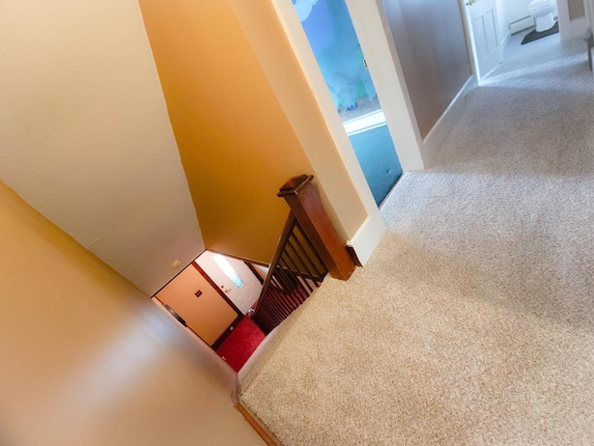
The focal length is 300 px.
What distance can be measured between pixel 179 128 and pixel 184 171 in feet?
1.54

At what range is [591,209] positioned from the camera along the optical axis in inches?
58.8

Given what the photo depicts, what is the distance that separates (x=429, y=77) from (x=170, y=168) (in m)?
2.37

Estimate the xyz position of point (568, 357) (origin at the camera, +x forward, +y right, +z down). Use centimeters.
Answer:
(111, 101, 50)

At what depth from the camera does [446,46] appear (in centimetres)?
298

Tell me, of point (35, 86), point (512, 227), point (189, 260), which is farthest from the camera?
point (189, 260)

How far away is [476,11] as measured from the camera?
3.64m

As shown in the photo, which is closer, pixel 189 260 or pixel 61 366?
pixel 61 366

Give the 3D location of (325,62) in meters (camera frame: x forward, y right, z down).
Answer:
(4.35, 0.40, -2.31)

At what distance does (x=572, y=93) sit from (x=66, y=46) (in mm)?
3428

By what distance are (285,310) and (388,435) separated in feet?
5.64

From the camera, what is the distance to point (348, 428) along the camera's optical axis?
131 centimetres

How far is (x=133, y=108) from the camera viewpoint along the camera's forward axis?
184cm

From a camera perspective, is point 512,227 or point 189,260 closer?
point 512,227

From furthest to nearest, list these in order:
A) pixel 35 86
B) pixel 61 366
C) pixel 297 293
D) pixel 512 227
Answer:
pixel 297 293
pixel 512 227
pixel 35 86
pixel 61 366

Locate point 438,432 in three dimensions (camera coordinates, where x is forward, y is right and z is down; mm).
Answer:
(1143, 539, 794)

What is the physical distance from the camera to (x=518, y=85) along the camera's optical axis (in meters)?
3.05

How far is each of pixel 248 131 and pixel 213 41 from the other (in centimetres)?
49

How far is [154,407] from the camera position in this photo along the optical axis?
1.16 metres

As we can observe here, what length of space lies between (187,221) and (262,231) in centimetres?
95

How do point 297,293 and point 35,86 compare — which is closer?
point 35,86

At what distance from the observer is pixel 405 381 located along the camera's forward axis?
1327 millimetres

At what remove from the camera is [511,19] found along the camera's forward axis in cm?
513
